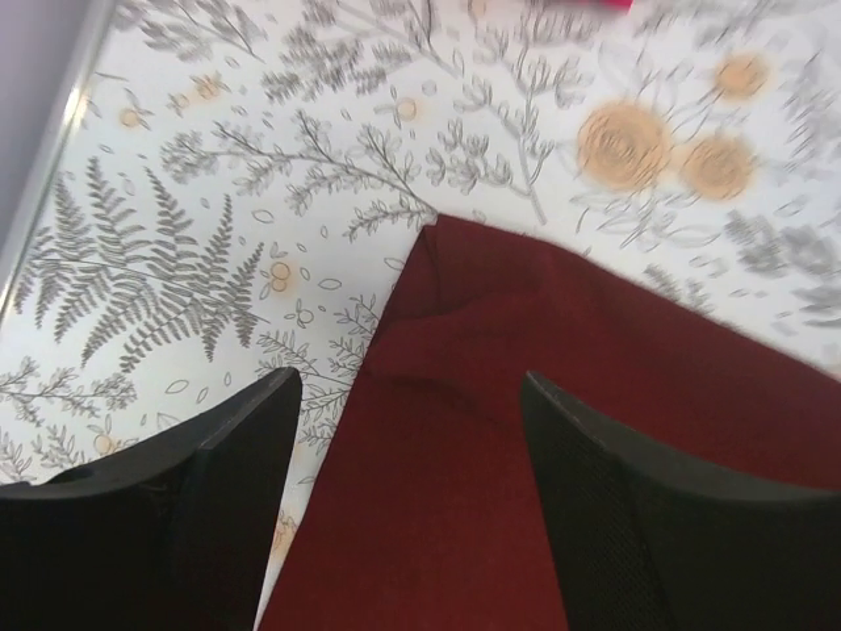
In comparison with the maroon cloth at pixel (422,535), is the floral table cloth at pixel (260,157) positioned left or right in the photo? Format: JSON -> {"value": "left"}
Tell me if the floral table cloth at pixel (260,157) is up or down from the maroon cloth at pixel (422,535) in this photo. Format: JSON -> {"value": "up"}
